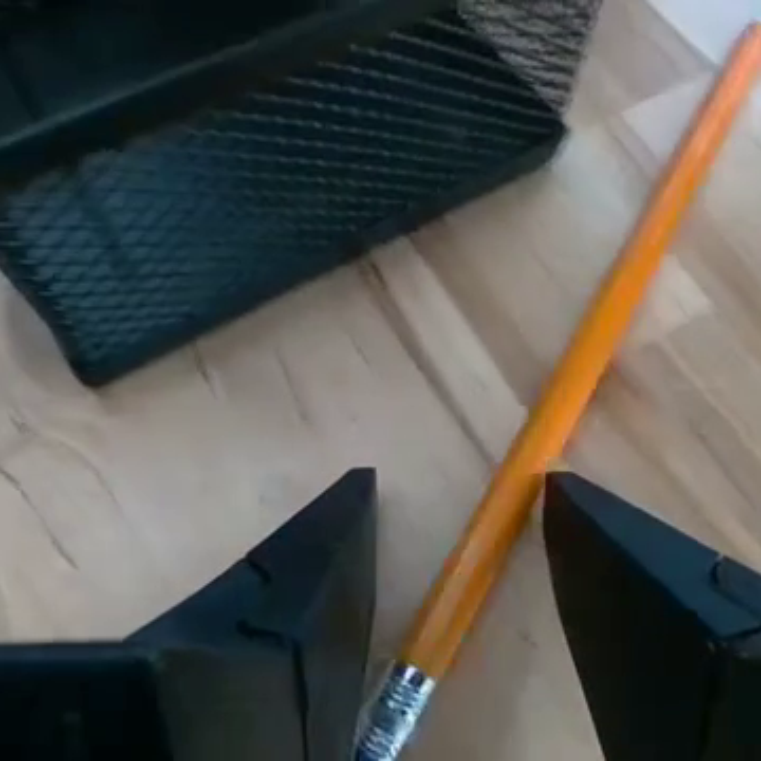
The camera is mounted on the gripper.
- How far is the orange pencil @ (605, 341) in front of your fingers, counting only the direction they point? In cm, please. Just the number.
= 2
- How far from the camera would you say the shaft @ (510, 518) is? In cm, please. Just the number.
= 11
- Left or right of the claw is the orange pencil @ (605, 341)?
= right
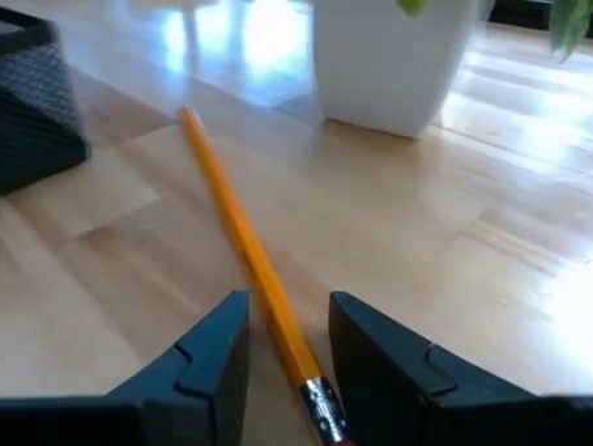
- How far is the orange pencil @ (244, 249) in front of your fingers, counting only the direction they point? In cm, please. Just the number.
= 3
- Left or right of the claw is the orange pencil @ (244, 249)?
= left
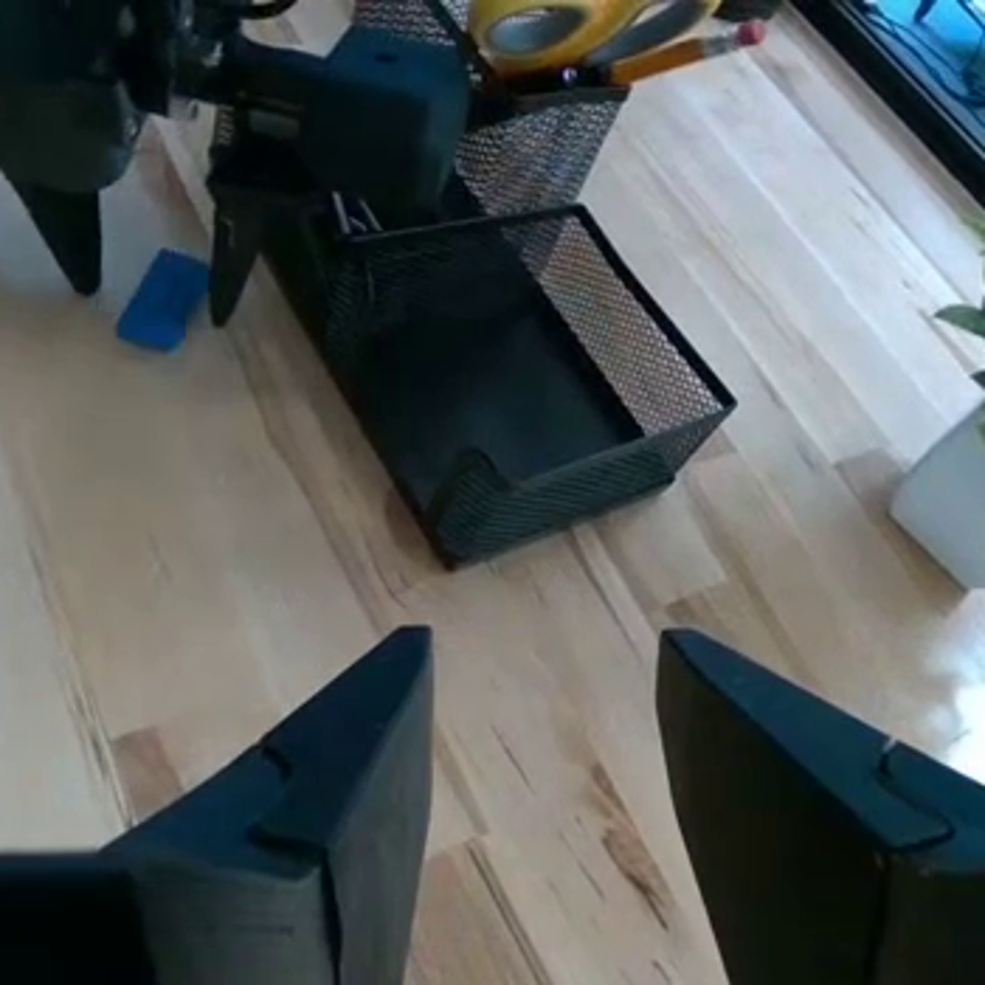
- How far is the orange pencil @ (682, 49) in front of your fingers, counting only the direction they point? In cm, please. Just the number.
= 22
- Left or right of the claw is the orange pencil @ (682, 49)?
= right
